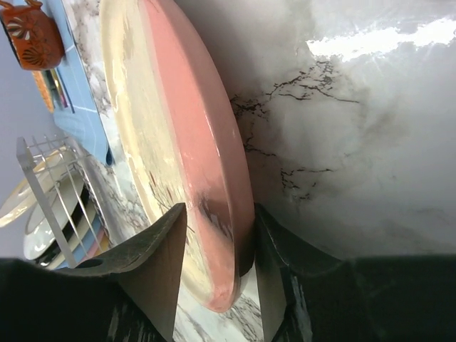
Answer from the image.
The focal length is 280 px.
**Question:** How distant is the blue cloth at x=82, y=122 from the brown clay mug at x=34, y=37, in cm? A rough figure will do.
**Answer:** 17 centimetres

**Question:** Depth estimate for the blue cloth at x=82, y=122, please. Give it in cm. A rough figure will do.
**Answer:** 50 centimetres

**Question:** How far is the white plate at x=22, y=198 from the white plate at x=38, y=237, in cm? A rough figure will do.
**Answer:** 9 centimetres

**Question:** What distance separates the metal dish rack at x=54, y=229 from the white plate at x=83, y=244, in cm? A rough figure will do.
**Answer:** 7 centimetres

